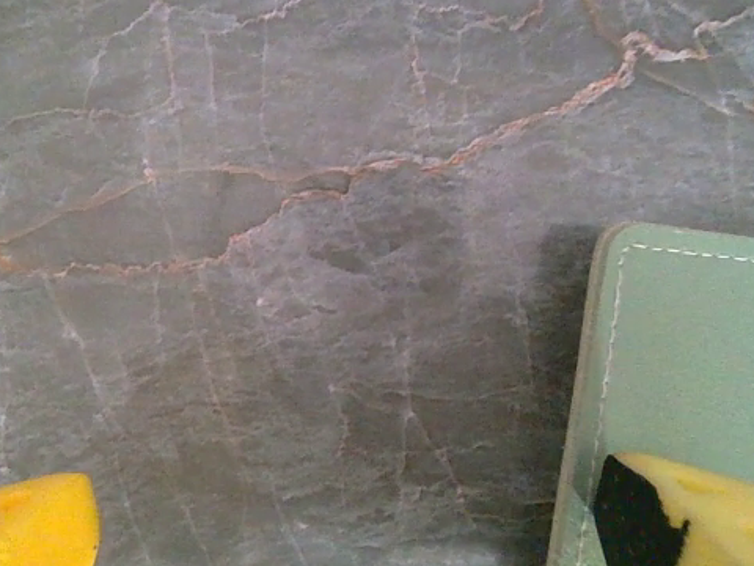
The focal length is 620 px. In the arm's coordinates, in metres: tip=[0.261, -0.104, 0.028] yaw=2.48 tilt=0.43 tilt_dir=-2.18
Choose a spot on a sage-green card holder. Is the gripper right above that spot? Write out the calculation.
Sage-green card holder: pixel (712, 363)
Going straight down, the gripper lands at: (347, 445)
Error right in the image ≈ 0.058 m
Error up in the image ≈ 0.016 m
Image right, in the arm's axes = (cos(yaw), sin(yaw)) = (cos(2.48), sin(2.48)) = (-0.789, 0.614)
Image up, in the arm's axes = (-sin(yaw), cos(yaw)) = (-0.614, -0.789)
Move = error right × image right + error up × image up = 0.058 × (-0.789, 0.614) + 0.016 × (-0.614, -0.789) = (-0.056, 0.023) m
Target = tip + move = (0.261, -0.104) + (-0.056, 0.023) = (0.205, -0.081) m
Distance to move = √((-0.056)² + 0.023²) = 0.061 m
Lined up (within 0.02 m)? 0.061 ≥ 0.02, so no
